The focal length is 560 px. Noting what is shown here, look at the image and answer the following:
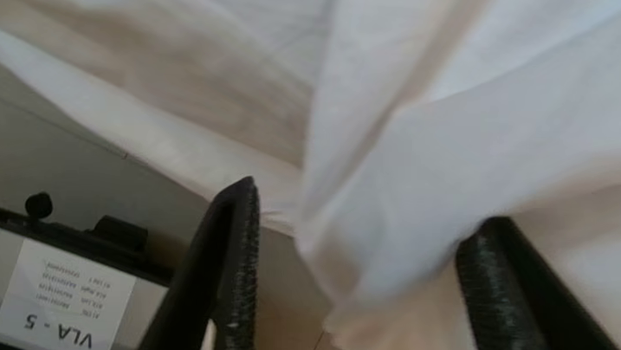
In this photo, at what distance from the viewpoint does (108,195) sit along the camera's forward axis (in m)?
0.72

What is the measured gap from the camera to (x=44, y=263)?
0.49 metres

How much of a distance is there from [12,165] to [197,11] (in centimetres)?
61.8

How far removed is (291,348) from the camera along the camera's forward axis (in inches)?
31.77

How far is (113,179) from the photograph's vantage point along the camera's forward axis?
0.72 metres

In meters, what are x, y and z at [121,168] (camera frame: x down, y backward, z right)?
(-0.007, -0.718, -0.239)

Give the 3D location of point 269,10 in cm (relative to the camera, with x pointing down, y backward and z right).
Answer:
(-5.5, -19.5, -1.4)

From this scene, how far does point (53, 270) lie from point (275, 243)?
33.2 cm

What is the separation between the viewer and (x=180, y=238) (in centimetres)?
73.3

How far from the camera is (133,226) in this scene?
727 mm

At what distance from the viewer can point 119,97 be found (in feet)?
1.27

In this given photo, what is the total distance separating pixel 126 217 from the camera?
73.0 centimetres

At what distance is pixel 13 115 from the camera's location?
71.2 cm

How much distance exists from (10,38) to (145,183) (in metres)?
0.36

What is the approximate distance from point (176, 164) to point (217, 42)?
0.22 m

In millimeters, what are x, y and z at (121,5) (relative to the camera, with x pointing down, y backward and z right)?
(-61, -211, -69)
